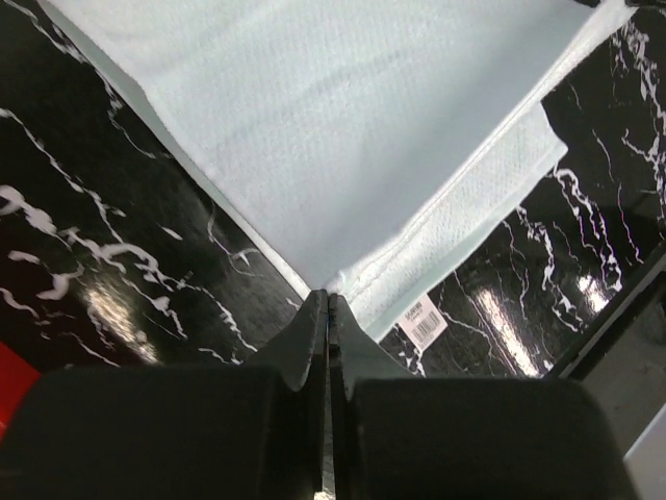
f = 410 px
How wide does the white label measure?
=> Around 30 mm
Give the 3D distance separating the towel seen at (366, 134) and the white label seen at (424, 323).
=> Around 143 mm
